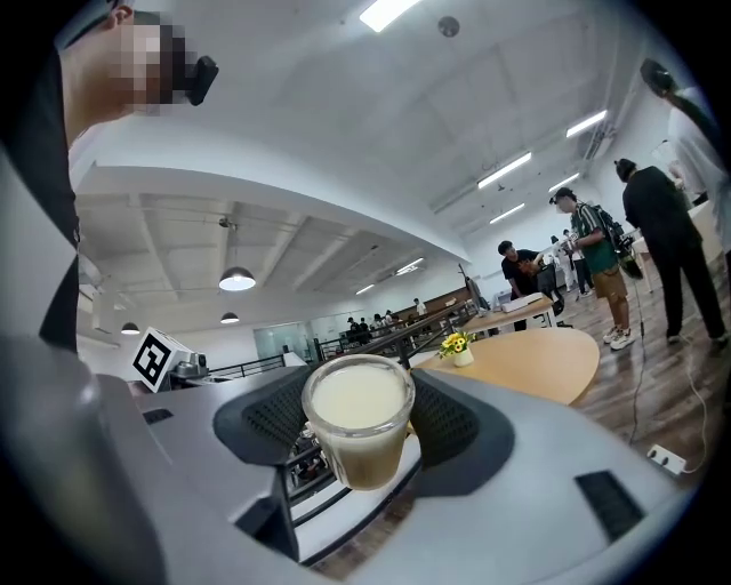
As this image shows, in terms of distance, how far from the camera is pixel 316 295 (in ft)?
25.515

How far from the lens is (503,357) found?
681 mm

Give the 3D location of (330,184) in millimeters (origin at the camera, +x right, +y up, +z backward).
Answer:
(-309, 1002, -1504)

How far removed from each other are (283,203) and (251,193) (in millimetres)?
264

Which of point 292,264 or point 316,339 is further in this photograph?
point 316,339

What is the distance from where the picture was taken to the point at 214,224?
2642mm

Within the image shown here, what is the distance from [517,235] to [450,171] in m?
3.663

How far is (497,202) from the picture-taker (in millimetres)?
4374

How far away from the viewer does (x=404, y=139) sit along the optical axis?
2.276 meters

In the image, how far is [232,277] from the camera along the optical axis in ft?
6.551

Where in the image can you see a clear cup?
[356,402]

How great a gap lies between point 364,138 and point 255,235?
314.1cm

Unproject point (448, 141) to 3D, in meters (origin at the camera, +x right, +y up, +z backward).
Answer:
(1.540, 2.659, -2.359)

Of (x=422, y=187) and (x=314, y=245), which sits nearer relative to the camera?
(x=422, y=187)

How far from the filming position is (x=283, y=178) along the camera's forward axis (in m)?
1.130

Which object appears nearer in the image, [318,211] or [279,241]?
[318,211]

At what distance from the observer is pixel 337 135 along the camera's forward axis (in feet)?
6.483

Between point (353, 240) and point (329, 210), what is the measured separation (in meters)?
3.404
